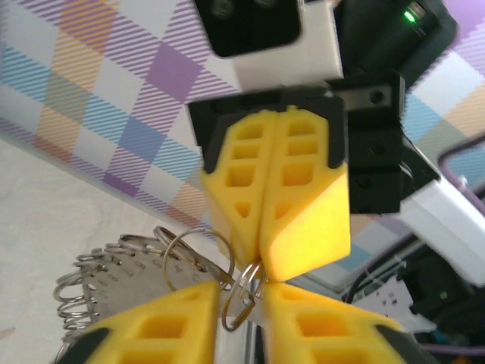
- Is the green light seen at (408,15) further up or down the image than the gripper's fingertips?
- Up
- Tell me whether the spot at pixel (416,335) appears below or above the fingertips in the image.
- Below
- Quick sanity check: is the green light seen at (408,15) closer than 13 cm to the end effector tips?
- Nope
